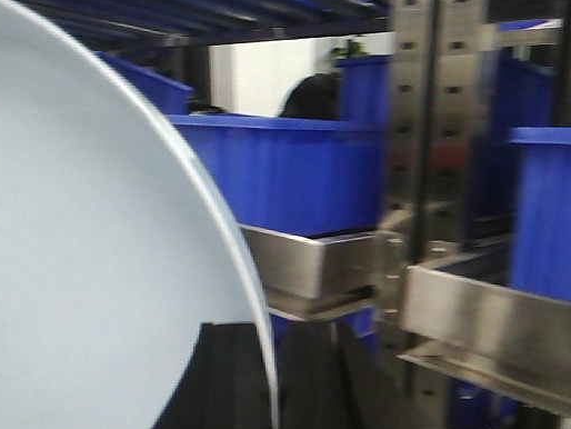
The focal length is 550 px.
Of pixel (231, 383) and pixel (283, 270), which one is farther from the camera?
pixel (283, 270)
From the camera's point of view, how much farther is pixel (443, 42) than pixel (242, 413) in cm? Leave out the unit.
56.9
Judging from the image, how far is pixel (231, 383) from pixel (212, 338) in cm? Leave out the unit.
1.6
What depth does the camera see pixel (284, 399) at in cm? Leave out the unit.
9.0
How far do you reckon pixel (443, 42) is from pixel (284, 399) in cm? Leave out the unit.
63.5
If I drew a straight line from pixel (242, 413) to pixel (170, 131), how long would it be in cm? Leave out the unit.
5.7
